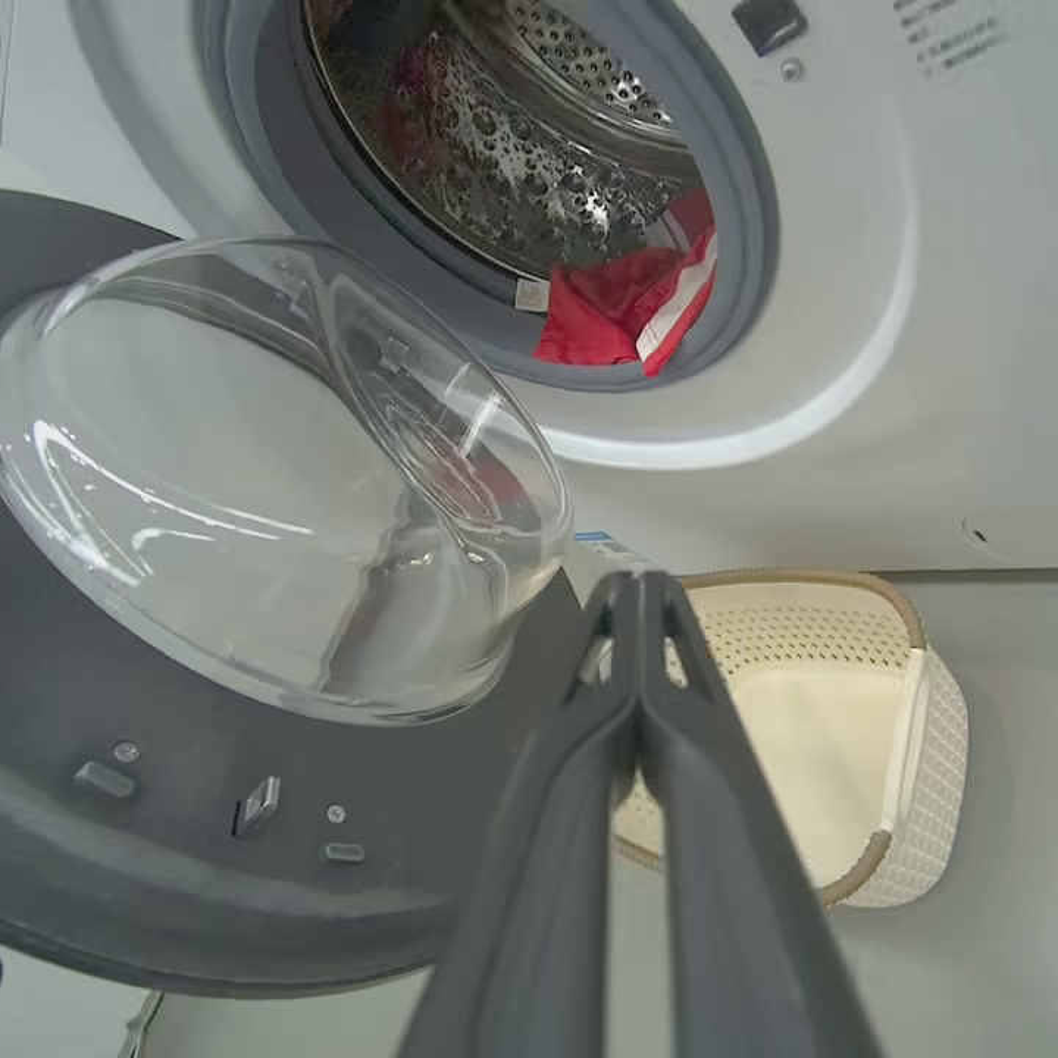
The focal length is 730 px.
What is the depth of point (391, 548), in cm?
29.8
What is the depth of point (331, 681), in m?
0.27
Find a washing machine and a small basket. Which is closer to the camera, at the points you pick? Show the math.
Washing machine: pixel (954, 391), depth ≈ 36.9 cm
Small basket: pixel (842, 688), depth ≈ 56.7 cm
Depths: 36.9 < 56.7
Answer: washing machine
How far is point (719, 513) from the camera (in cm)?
58.7
